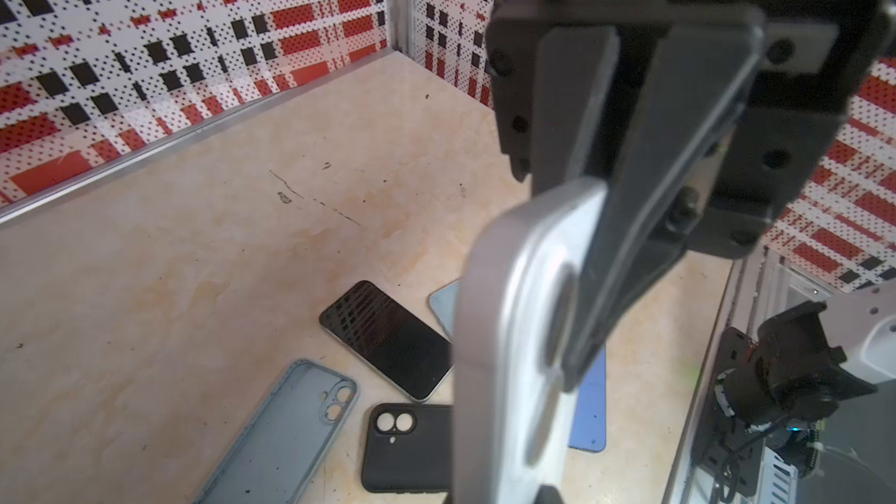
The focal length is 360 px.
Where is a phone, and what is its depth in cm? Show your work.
Position in the image: (367, 320)
Edges: (340, 297), (442, 379)
Size in pixels = √((442 − 340)² + (379 − 297)²) = 131 px
True size ≈ 14.4 cm
Depth = focal length × true size / size in pixels = 360 × 14.4 / 131 = 39.6 cm
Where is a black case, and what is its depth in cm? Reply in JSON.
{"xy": [410, 464], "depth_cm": 33.4}
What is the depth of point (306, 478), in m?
0.313
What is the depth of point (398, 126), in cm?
57.2
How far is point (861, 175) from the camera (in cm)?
48.3
